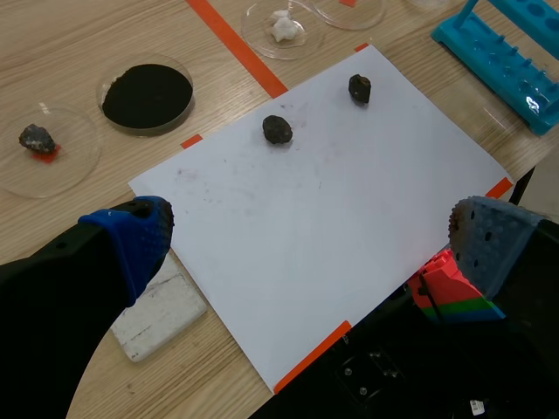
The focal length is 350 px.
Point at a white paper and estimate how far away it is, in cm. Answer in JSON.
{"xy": [295, 236], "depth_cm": 29.1}
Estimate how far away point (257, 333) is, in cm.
26.0
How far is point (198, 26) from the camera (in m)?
0.368
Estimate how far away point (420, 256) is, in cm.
29.6
